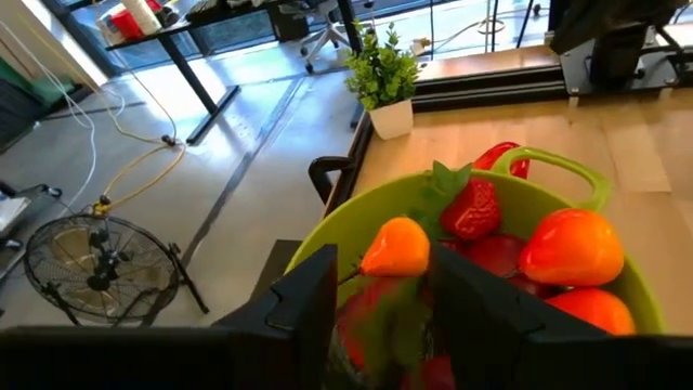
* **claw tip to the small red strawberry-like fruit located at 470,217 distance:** 8 cm
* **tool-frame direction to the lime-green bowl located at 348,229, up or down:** down
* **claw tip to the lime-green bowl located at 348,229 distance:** 9 cm
